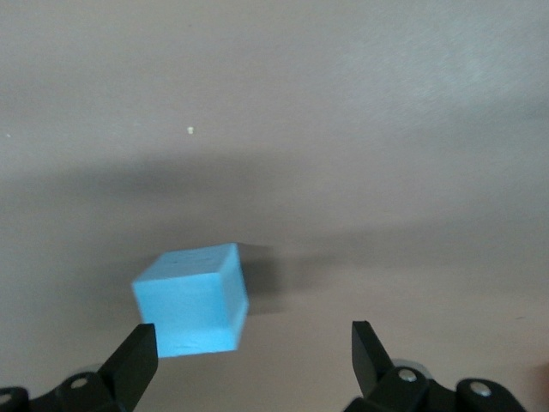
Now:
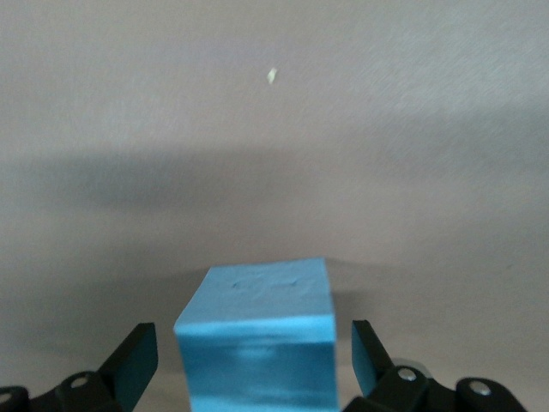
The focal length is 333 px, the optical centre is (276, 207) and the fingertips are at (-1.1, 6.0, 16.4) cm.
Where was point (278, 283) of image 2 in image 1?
[200, 258]
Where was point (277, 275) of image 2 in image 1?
[202, 254]
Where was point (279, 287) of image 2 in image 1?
[200, 261]
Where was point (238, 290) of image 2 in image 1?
[176, 263]
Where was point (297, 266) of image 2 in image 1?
[216, 248]
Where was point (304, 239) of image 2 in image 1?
[222, 231]
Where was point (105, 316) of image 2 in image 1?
[98, 289]
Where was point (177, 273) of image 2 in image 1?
[143, 257]
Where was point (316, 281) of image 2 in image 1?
[221, 256]
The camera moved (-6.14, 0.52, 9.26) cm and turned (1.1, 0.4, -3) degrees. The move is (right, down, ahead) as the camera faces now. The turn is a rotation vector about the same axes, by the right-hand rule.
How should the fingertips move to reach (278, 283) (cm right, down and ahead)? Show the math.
In image 1: (200, 258)
Lens distortion: small
Corrected for the turn = (200, 258) rotated by (-1.1, -0.4, 3) degrees = (195, 261)
Shift in x = 195 - 278 = -83 px
Pixels from centre = 195 - 276 = -81 px
Depth = (focal length * move right - pixels from centre * move ahead) / shift = (333 * (-6.14) - (-81) * 9.26) / (-83) = (-2044.62 - (-750.06)) / (-83) = -1294.56 / (-83) = 15.6 cm
Right of the camera = (x - centre x) * depth / focal length = (278 - 276) * 15.6 / 333 = 0.1 cm
Down from the camera = (y - centre y) * depth / focal length = (283 - 207) * 15.6 / 333 = 3.6 cm
Offset = (right, down, depth) - fingertips = (0.1, 3.6, 15.6) - (-1.1, 6.0, 16.4) = (1.2, -2.4, -0.8) cm
Between the fingers? no
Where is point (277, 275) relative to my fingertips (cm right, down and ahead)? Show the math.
In image 1: (202, 254)
Lens distortion: small
Corrected for the turn = (202, 254) rotated by (-1.1, -0.4, 3) degrees = (197, 257)
Shift in x = 197 - 277 = -80 px
Pixels from centre = 197 - 276 = -79 px
Depth = (focal length * move right - pixels from centre * move ahead) / shift = (333 * (-6.14) - (-79) * 9.26) / (-80) = (-2044.62 - (-731.54)) / (-80) = -1313.08 / (-80) = 16.4 cm
Right of the camera = (x - centre x) * depth / focal length = (277 - 276) * 16.4 / 333 = 0.0 cm
Down from the camera = (y - centre y) * depth / focal length = (275 - 207) * 16.4 / 333 = 3.3 cm
Offset = (right, down, depth) - fingertips = (0.0, 3.3, 16.4) - (-1.1, 6.0, 16.4) = (1.1, -2.7, 0.0) cm
Between the fingers? no
